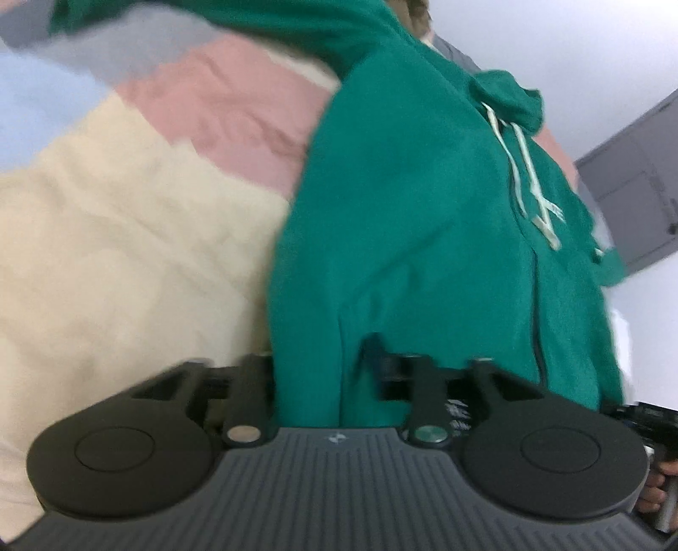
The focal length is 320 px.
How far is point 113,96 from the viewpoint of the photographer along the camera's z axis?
18.2 centimetres

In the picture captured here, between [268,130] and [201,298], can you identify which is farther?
[268,130]

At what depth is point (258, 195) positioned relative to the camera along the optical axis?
223 millimetres

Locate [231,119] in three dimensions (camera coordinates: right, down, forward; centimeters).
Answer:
(-9.1, -12.4, 24.0)

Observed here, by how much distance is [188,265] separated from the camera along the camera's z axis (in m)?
0.17

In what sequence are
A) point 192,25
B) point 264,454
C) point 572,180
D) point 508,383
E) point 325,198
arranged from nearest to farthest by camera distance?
1. point 264,454
2. point 508,383
3. point 325,198
4. point 192,25
5. point 572,180

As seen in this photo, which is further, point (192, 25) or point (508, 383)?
point (192, 25)

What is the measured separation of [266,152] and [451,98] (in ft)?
0.77

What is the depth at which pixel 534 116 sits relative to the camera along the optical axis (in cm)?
52.3

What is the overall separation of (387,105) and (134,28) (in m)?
0.29

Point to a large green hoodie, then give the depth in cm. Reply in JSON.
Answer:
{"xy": [424, 221], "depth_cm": 22.7}

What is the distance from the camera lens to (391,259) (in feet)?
0.67

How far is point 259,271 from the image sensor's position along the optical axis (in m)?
0.20

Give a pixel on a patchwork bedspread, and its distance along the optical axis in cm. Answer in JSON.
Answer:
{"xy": [127, 237], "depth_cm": 15.6}

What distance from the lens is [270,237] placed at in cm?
21.1

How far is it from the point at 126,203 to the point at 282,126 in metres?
0.15

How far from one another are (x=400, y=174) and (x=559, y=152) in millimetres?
779

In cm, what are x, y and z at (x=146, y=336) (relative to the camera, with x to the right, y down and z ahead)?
(-9.9, 3.6, 14.1)

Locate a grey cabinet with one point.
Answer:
(636, 199)

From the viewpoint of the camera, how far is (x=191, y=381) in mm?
79
